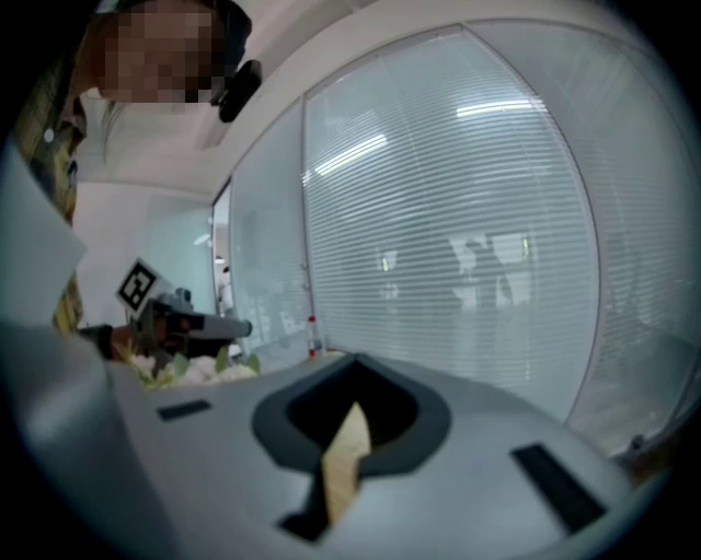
**Next: the spot at (354, 160) or the spot at (259, 179), which is closer to the camera?
1) the spot at (259, 179)
2) the spot at (354, 160)**
2) the spot at (354, 160)

**Which is closest to the camera between the spot at (463, 272) and the spot at (309, 166)?
1) the spot at (309, 166)
2) the spot at (463, 272)**
2) the spot at (463, 272)

**What's the depth of the spot at (489, 356) in this frame?
1) 0.379 m
2) 0.559 m
3) 0.257 m**
1) 0.379 m

**What's the distance to the spot at (341, 133) from the camera position?
1) 0.627 m
2) 0.895 m**
1) 0.627 m

**Tell me if the spot at (312, 292) is nearer to the camera than 2 m.
1) No
2) Yes**
2) Yes

**Next, the distance between the spot at (354, 160) and the spot at (259, 179).
1) 0.862 m
2) 0.430 m**
1) 0.862 m

